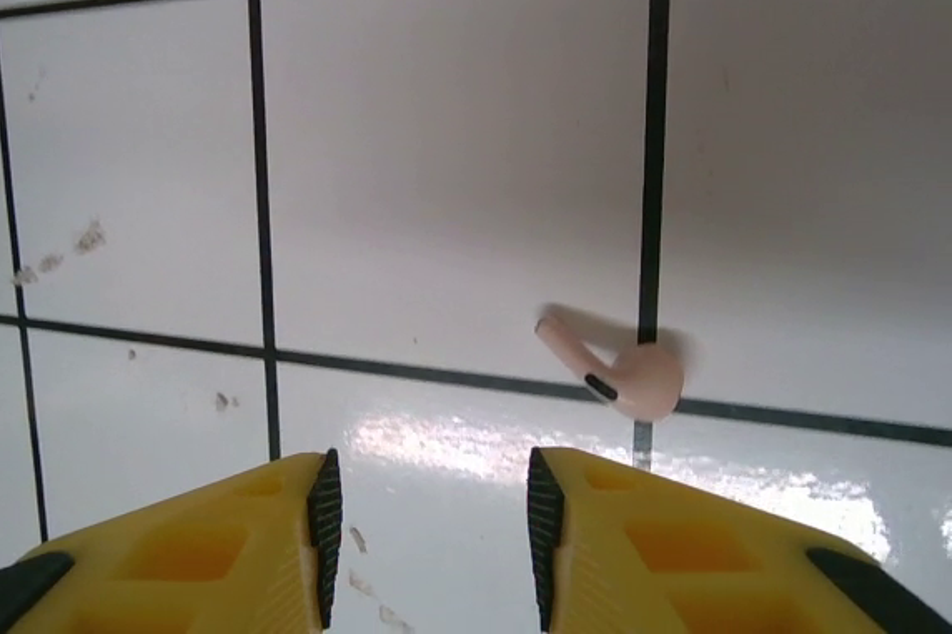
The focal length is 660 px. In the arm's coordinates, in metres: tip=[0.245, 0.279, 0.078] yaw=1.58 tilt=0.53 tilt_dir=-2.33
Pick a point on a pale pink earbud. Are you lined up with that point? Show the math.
Pale pink earbud: pixel (643, 383)
Where the gripper would land: (541, 357)
Gap right in the picture ≈ 0.024 m
Gap up in the picture ≈ -0.004 m
Picture right, in the arm's axes = (cos(yaw), sin(yaw)) = (cos(1.58), sin(1.58)) = (-0.009, 1.000)
Picture up, in the arm's axes = (-sin(yaw), cos(yaw)) = (-1.000, -0.009)
Move = gap right × picture right + gap up × picture up = 0.024 × (-0.009, 1.000) + (-0.004) × (-1.000, -0.009) = (0.004, 0.024) m
New position = tip + move = (0.245, 0.279) + (0.004, 0.024) = (0.249, 0.303) m
Length of the move = √(0.004² + 0.024²) = 0.024 m
Lined up (within 0.02 m)? 0.024 ≥ 0.02, so no
